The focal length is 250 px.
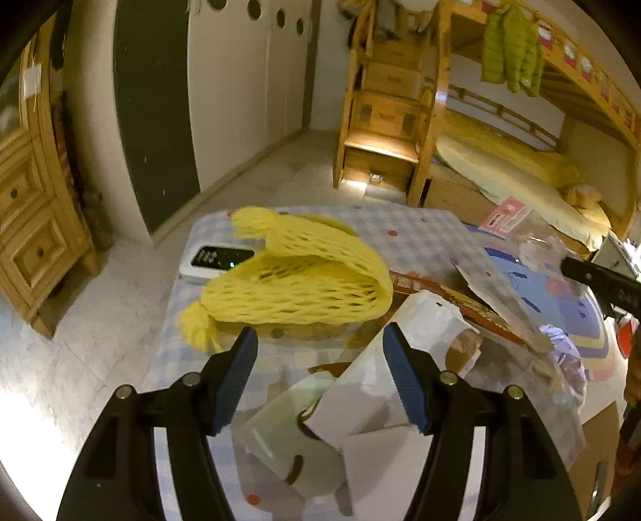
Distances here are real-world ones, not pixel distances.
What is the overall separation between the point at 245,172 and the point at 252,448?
5.239 feet

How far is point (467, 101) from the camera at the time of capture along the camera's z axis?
1.70 m

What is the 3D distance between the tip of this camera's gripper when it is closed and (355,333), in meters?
0.10

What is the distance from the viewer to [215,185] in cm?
121.9

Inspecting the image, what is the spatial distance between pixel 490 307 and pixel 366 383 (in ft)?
0.55

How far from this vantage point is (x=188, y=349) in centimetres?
19.4

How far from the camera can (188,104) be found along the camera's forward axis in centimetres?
77.0

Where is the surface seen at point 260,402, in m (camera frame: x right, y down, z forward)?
(-0.046, 0.102, 0.168)

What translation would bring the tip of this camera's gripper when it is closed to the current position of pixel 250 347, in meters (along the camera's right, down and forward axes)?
(-0.030, -0.001, -0.027)

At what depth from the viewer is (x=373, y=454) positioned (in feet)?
0.40

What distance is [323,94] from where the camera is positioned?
83.24 inches

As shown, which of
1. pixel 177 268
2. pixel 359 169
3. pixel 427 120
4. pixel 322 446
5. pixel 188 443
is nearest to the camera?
pixel 188 443

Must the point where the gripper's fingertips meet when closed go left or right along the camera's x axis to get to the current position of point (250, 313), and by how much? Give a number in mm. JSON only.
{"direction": "left", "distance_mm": 46}

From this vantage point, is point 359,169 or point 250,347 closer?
point 250,347

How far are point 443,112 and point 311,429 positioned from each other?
1.28 metres

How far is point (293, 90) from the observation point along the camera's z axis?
1.68m

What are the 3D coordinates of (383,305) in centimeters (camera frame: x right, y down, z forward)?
(4.3, 2.3, 15.8)

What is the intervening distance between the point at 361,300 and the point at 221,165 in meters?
1.33

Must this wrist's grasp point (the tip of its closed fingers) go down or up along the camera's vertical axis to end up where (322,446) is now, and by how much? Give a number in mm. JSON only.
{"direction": "down", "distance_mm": 86}

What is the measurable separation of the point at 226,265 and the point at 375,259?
0.512ft

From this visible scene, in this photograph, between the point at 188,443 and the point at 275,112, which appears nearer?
the point at 188,443

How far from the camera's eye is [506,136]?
1753mm

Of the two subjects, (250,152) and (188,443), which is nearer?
(188,443)

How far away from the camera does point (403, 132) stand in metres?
1.31

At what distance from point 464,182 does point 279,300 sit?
130.3cm

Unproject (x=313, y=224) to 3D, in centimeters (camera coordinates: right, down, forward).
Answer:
(-0.4, -4.0, 21.0)

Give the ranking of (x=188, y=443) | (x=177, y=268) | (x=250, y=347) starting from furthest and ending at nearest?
(x=177, y=268) > (x=250, y=347) > (x=188, y=443)
